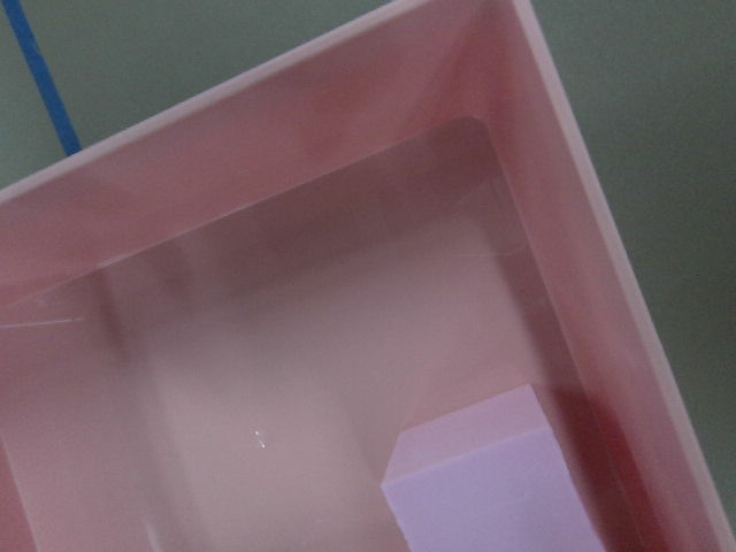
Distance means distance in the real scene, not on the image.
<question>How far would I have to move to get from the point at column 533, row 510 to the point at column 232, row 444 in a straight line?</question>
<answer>6.0 inches</answer>
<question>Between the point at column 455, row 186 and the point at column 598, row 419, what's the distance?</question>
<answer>Looks like 4.8 inches.</answer>
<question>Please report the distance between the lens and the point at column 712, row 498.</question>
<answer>About 5.2 inches from the camera.</answer>
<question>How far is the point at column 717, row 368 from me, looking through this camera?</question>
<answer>About 8.9 inches.</answer>
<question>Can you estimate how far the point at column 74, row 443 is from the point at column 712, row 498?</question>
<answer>Just about 11.5 inches.</answer>
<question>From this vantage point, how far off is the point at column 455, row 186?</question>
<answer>It's 9.6 inches away.</answer>
